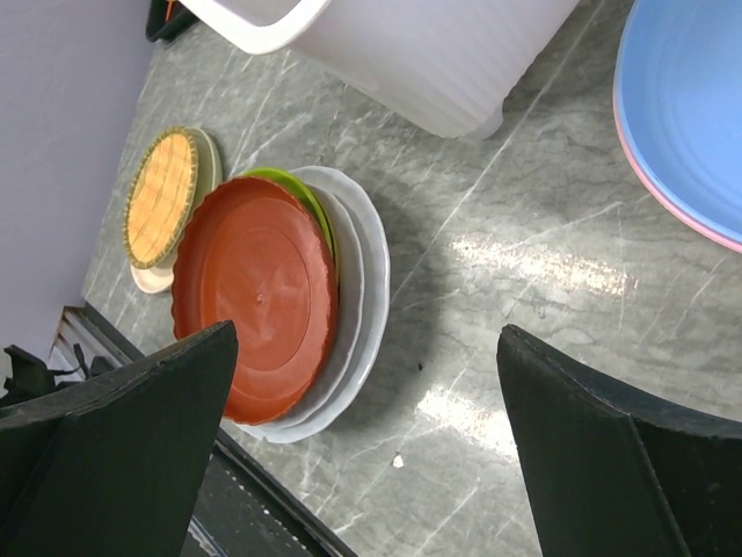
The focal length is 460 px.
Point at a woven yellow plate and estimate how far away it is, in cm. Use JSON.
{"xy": [164, 185], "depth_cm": 57.3}
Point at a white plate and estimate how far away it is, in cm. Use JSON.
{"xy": [328, 180], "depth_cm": 33.7}
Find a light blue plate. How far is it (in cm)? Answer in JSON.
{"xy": [678, 70], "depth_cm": 22.5}
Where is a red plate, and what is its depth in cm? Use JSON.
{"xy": [253, 266], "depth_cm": 34.1}
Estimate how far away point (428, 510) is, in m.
0.283
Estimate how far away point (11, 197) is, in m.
0.674
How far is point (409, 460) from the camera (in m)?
0.298
